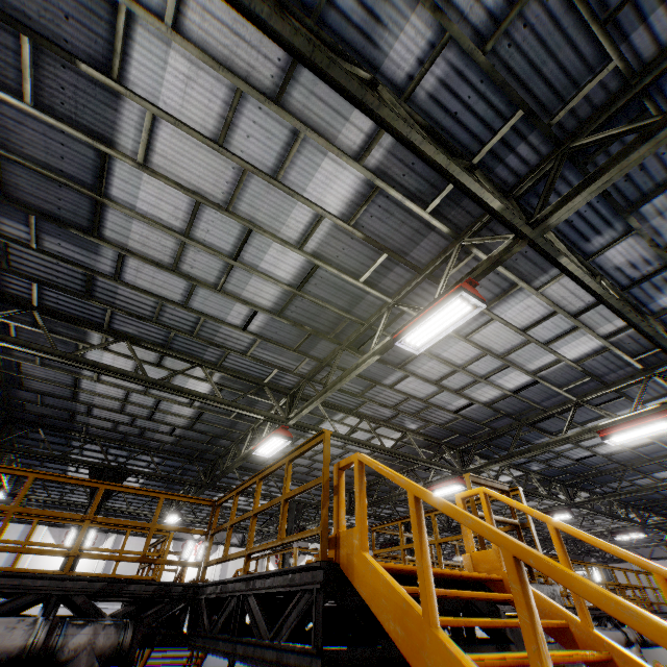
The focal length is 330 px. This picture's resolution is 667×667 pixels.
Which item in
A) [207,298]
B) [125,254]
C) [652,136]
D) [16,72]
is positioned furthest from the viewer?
[207,298]

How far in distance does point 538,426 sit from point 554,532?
32.3 feet

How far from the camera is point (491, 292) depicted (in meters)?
7.19

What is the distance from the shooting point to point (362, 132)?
487cm

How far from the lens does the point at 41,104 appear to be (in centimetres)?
467

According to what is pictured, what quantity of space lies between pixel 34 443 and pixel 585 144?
20077 millimetres

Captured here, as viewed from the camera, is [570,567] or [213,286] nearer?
[570,567]

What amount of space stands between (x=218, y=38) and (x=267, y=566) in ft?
46.8

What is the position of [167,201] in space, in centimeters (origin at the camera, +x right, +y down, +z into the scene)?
(-286, -227, 573)

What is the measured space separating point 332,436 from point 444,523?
15.4 m

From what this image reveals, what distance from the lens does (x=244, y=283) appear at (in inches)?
281

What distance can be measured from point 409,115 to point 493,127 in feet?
4.24

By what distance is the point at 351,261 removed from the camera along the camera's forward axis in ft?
21.7

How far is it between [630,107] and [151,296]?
8.84 meters

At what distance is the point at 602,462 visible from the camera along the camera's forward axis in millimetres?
14625

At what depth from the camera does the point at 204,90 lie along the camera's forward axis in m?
4.50

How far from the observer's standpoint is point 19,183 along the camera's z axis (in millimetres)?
5543

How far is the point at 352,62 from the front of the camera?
162 inches

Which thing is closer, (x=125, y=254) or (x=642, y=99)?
(x=642, y=99)

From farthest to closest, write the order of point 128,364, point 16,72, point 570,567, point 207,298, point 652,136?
point 128,364, point 207,298, point 16,72, point 652,136, point 570,567

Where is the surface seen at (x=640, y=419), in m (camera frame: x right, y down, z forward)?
(8.16, 2.29, 8.87)

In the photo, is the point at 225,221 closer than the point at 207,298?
Yes

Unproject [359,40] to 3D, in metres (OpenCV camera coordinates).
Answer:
(0.31, -3.60, 4.09)
